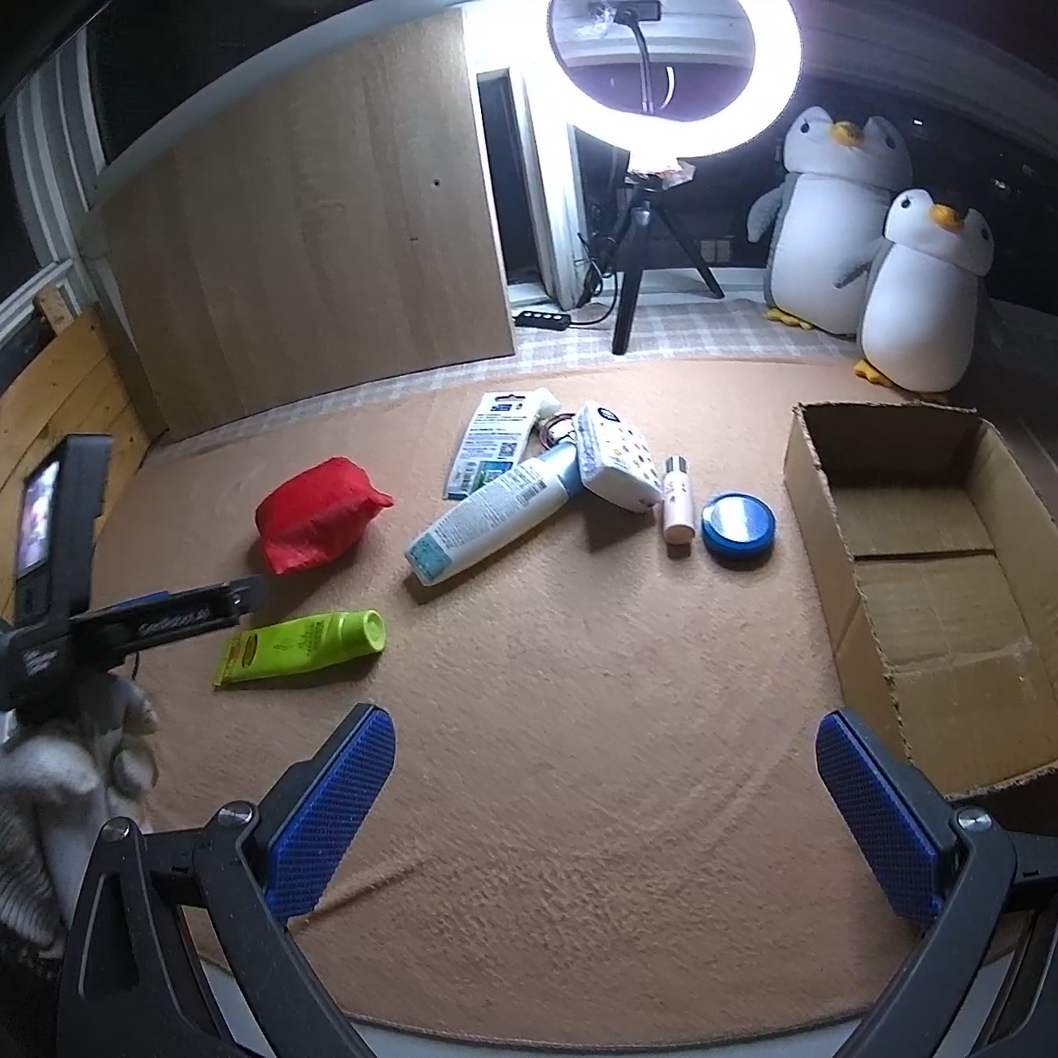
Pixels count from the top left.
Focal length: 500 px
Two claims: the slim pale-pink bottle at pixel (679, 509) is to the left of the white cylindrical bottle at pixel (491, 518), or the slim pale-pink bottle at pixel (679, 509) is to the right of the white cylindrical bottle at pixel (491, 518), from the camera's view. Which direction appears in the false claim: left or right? Left
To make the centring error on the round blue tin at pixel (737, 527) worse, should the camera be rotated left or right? Left
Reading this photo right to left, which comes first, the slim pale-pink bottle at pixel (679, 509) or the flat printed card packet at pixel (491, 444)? The slim pale-pink bottle
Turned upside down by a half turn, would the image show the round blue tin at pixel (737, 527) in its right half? No
